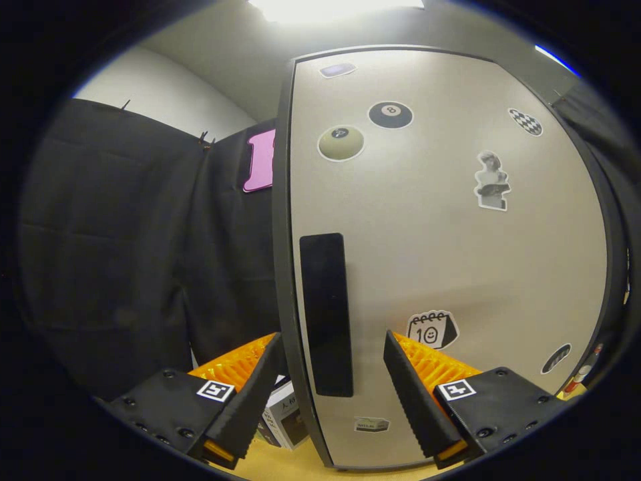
the surface at (329, 124) distance from lens	19 cm
camera range to the shoe cabinet door near (439, 254)	15 cm
the surface at (447, 145) depth from viewpoint	16 cm
estimated 3D distance, the surface at (452, 109) to the shoe cabinet door near (439, 254)	18 cm
depth reading for the surface at (324, 203)	18 cm
